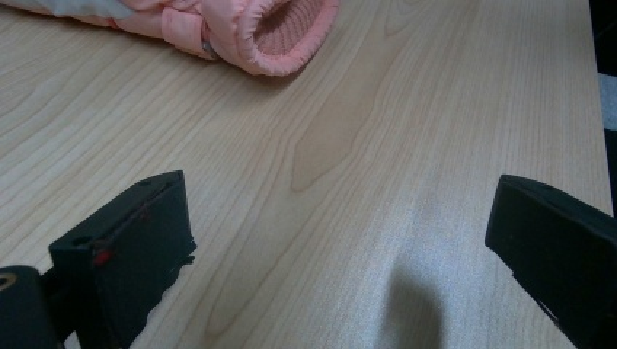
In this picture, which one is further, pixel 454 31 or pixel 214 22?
pixel 454 31

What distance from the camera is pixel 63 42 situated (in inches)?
6.51

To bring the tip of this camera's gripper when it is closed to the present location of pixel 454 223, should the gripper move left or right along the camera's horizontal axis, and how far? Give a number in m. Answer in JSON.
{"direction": "right", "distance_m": 0.049}

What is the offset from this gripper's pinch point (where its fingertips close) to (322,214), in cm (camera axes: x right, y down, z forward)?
(-0.4, 0.8, 0.9)

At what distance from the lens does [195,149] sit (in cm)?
13.5

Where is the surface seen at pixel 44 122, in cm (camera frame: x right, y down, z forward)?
(-11.4, -2.2, 13.5)

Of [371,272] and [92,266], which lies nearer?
[92,266]

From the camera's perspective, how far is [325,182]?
5.16 inches

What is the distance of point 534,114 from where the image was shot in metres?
0.17

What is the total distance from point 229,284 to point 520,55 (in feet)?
0.71

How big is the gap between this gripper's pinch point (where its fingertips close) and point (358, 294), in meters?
0.04

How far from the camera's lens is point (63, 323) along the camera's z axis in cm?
5.4

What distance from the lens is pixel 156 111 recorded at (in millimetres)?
144

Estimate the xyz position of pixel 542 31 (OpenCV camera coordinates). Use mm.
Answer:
(163, -101, 219)

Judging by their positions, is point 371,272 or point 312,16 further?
point 312,16

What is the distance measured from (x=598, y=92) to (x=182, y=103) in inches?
9.16

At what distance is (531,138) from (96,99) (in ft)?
0.69

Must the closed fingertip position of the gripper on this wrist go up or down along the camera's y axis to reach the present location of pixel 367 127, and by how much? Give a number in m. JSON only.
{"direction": "up", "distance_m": 0.030}

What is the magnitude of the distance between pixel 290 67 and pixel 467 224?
0.11 meters

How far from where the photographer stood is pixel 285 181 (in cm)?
13.0

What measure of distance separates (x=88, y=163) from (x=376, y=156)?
12.0 cm

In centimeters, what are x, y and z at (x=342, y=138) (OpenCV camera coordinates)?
(1.6, -1.7, 14.5)

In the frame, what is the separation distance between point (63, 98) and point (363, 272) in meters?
0.15

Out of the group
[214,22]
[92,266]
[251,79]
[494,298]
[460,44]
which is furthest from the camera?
[460,44]

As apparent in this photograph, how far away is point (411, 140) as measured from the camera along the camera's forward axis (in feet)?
0.49

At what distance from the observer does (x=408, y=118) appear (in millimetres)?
157

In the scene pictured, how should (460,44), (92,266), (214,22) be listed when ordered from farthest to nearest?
(460,44) → (214,22) → (92,266)
